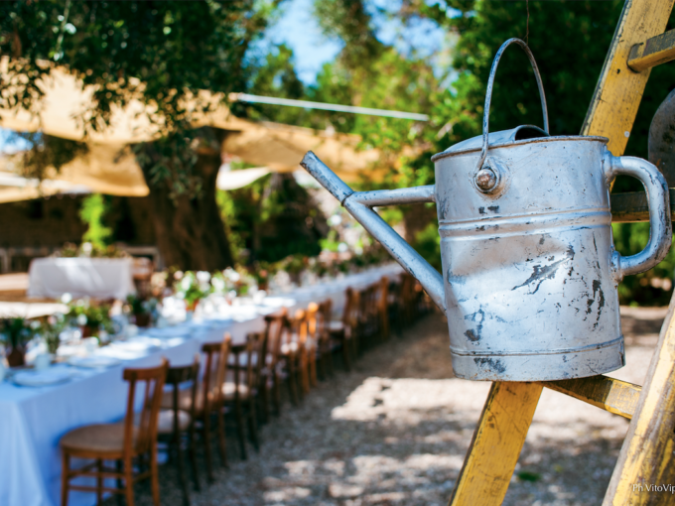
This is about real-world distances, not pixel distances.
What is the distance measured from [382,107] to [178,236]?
12.9 ft

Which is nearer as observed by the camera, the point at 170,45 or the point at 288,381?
the point at 170,45

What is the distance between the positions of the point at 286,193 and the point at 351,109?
1135cm

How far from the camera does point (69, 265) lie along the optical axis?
38.0ft

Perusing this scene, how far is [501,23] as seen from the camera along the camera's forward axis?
11.5ft

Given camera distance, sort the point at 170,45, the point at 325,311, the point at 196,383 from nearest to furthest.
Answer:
1. the point at 170,45
2. the point at 196,383
3. the point at 325,311

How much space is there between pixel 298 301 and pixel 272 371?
1.62m

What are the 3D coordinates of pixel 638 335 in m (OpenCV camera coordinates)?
(3.84, 1.06, 7.25)

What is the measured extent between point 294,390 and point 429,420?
1269 mm

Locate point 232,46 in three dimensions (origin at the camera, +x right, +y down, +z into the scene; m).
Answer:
(-0.62, -1.23, 3.35)

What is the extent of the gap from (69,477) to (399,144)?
4.35 m

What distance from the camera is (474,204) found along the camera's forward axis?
100 centimetres

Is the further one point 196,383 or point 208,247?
point 208,247

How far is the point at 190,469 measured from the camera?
386 centimetres

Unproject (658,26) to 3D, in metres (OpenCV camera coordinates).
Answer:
(0.63, -0.44, 1.11)

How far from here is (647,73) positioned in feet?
3.68

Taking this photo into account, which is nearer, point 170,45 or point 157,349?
point 170,45

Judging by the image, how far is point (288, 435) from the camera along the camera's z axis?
4406mm

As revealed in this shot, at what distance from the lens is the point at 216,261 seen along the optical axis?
9.20 meters

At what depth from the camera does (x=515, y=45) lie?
349 centimetres

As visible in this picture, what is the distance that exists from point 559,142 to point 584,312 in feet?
0.96

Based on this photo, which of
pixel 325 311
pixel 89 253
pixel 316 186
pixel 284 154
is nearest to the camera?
pixel 325 311

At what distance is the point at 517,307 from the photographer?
97cm
